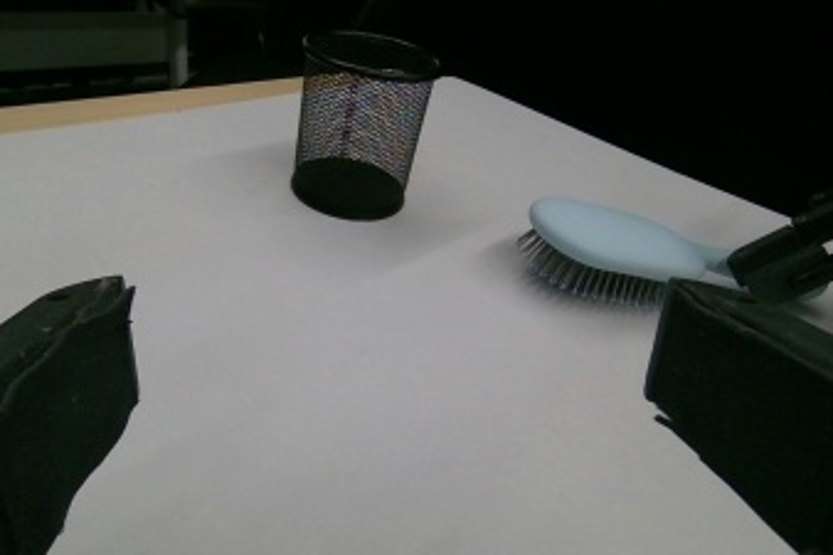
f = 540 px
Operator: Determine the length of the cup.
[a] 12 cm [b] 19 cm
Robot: a
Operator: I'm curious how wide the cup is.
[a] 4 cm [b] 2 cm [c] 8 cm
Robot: c
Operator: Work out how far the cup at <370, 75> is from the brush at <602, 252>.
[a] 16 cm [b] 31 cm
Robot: a
